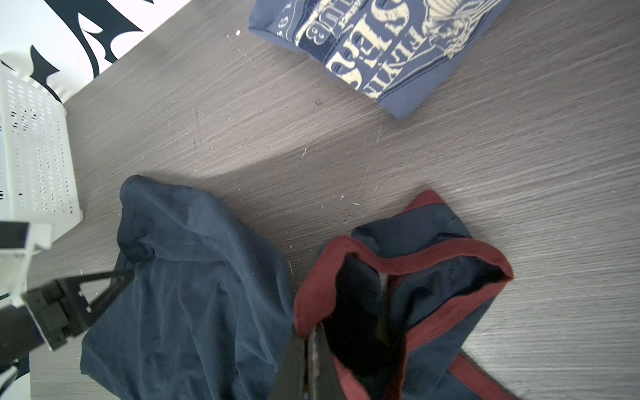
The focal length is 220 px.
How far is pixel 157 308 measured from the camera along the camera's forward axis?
346 mm

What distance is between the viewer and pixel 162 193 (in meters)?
0.334

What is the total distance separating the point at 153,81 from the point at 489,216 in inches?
21.69

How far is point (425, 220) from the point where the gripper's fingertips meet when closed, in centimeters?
16.1

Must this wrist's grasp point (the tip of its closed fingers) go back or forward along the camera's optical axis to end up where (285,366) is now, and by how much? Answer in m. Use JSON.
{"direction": "back", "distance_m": 0.020}

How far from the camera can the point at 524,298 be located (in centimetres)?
19.2

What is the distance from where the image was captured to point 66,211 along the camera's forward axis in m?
0.449

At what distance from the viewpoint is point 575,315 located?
179 mm

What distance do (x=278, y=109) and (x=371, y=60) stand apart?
13.4 centimetres

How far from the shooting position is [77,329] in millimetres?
257

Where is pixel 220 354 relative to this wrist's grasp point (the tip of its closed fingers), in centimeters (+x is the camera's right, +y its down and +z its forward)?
(-11.1, 13.0, 18.7)

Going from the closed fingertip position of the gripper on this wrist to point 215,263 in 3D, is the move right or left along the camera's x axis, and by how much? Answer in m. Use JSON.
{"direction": "left", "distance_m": 0.131}

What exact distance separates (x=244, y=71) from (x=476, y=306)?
0.378m

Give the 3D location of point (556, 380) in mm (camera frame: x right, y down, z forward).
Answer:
(201, 136, 181)

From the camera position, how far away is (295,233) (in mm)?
282

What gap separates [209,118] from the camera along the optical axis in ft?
1.156

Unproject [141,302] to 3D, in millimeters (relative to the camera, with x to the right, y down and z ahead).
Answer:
(-260, 148, 346)

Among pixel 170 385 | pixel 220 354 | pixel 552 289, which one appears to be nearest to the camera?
pixel 552 289

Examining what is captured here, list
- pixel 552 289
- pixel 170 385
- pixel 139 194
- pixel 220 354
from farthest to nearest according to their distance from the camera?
pixel 139 194, pixel 170 385, pixel 220 354, pixel 552 289

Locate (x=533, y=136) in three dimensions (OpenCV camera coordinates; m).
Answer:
(0.194, -0.052, 0.195)

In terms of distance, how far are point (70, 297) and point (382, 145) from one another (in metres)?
0.391

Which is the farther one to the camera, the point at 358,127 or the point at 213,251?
the point at 213,251

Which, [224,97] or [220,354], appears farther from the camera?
[224,97]

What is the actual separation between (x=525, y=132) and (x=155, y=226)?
46.5 cm

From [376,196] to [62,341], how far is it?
380 millimetres

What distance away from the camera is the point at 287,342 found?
3.35 inches
